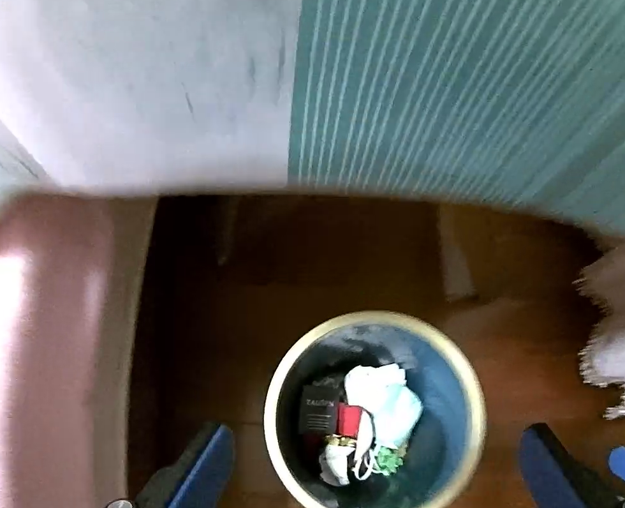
[INFO] range to the point at (331, 13) (cm): 10.0
[INFO] camera depth of the point at (360, 464) (cm): 48.2
[INFO] depth to the point at (540, 376) (cm): 68.2
[INFO] which nearer the point at (373, 296) or the point at (382, 473): point at (382, 473)
